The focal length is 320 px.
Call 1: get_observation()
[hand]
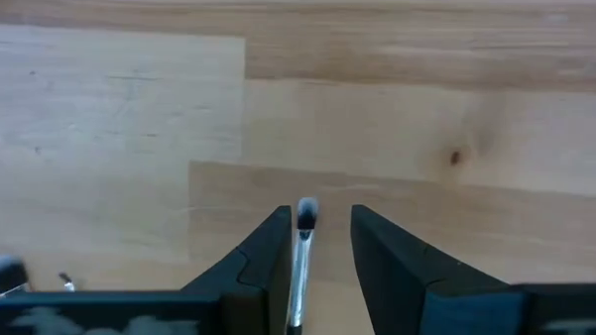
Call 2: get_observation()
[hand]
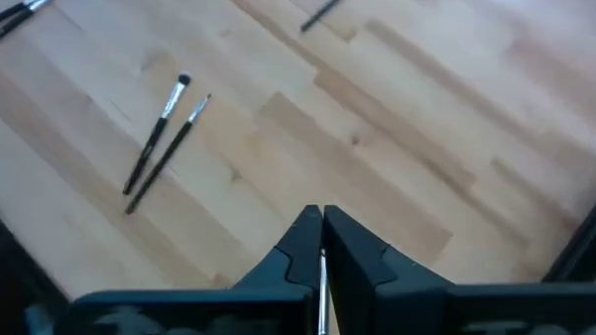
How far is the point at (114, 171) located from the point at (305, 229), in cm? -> Close to 29.3 cm.
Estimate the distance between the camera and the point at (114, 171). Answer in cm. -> It's 31.5 cm away.
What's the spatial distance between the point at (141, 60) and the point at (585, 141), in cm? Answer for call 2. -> Somewhere around 45.2 cm.
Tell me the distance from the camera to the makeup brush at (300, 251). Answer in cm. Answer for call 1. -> 12.6 cm, roughly.
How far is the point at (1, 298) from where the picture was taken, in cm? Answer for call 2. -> Around 29.1 cm.
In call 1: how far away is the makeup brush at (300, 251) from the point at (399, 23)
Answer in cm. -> Best guess: 8.8 cm.
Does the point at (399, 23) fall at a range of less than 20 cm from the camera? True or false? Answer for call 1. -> true
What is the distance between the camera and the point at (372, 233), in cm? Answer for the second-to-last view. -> Depth: 8.5 cm.
